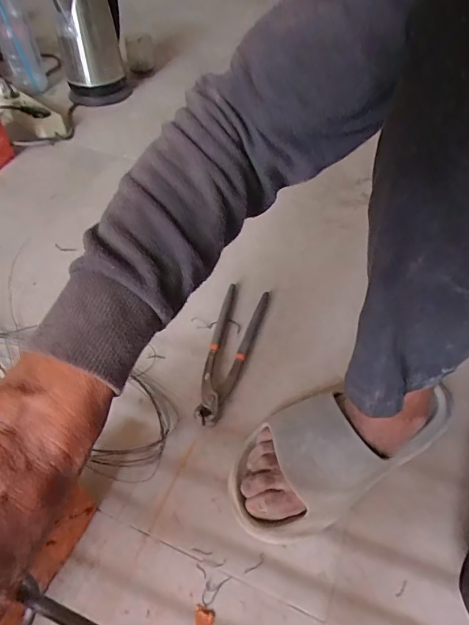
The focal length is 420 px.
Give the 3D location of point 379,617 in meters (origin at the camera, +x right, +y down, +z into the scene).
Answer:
(0.129, 0.273, 0.376)

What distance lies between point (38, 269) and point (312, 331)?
16.41 inches

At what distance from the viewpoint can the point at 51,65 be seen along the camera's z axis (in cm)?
122.2

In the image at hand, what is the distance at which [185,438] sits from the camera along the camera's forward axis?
47.6 cm

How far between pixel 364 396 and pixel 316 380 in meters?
0.236

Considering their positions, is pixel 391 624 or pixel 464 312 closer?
pixel 464 312

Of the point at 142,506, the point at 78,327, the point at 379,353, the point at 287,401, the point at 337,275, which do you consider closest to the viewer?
the point at 78,327

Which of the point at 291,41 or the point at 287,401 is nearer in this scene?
the point at 291,41

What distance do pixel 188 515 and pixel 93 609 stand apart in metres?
0.112

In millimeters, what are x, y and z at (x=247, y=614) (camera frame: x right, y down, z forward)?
(12, 271, 376)

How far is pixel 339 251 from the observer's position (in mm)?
687

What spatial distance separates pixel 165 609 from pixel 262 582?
90mm

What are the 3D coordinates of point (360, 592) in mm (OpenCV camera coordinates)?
(117, 259, 388)

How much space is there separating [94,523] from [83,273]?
311 mm

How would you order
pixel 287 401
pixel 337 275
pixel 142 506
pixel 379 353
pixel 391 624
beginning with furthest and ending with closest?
1. pixel 337 275
2. pixel 287 401
3. pixel 142 506
4. pixel 391 624
5. pixel 379 353

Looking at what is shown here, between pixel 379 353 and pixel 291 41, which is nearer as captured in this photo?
pixel 291 41

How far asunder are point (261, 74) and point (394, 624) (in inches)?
17.81

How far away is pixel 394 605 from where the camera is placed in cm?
38.2

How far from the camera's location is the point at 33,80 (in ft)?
3.576

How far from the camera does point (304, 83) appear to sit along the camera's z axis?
0.241m

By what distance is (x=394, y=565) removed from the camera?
1.322 ft

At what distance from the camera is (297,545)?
410mm

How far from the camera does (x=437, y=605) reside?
0.381m
